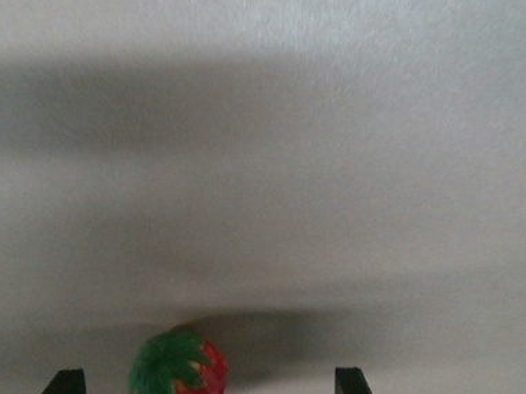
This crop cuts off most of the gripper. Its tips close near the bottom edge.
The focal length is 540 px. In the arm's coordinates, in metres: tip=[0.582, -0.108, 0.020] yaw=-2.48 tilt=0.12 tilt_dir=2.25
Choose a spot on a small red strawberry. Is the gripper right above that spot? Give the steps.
Small red strawberry: pixel (179, 372)
Going straight down, the gripper lands at: (212, 367)
Gap right in the picture ≈ -0.009 m
Gap up in the picture ≈ 0.001 m
Picture right, in the arm's axes = (cos(yaw), sin(yaw)) = (cos(-2.48), sin(-2.48)) = (-0.789, -0.614)
Picture up, in the arm's axes = (-sin(yaw), cos(yaw)) = (0.614, -0.789)
Move = gap right · picture right + gap up · picture up = -0.009 · (-0.789, -0.614) + 0.001 · (0.614, -0.789) = (0.008, 0.005) m
Target = tip + move = (0.582, -0.108) + (0.008, 0.005) = (0.590, -0.103) m
Distance to move = √(0.008² + 0.005²) = 0.009 m
Lined up (within 0.02 m)? 0.009 < 0.02, so yes
